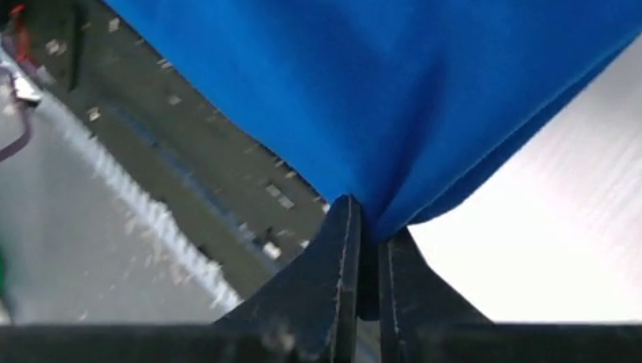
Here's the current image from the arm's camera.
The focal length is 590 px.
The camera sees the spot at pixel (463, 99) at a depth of 14 cm.
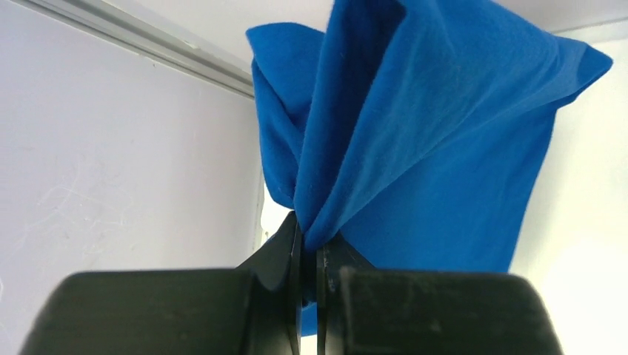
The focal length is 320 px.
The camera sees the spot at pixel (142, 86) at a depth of 42 cm.
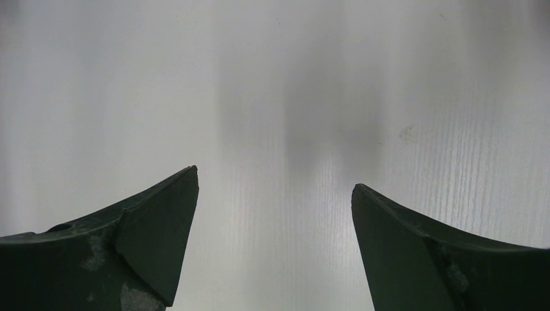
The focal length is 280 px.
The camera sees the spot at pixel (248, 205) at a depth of 28 cm.
